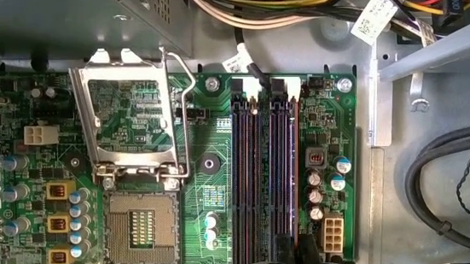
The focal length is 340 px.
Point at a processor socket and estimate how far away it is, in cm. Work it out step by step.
Position in the image: (144, 226)
Edges: (107, 229), (177, 229)
Span in the image = 177 - 107 = 70 px
True span: about 4.0 cm
Distance from the camera = focal length * true span / span in the image = 340 * 4.0 / 70 = 19.4 cm
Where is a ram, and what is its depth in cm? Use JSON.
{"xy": [294, 172], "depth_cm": 17.1}
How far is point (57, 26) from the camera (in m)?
0.126
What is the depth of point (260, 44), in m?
0.193
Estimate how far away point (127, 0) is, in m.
0.108
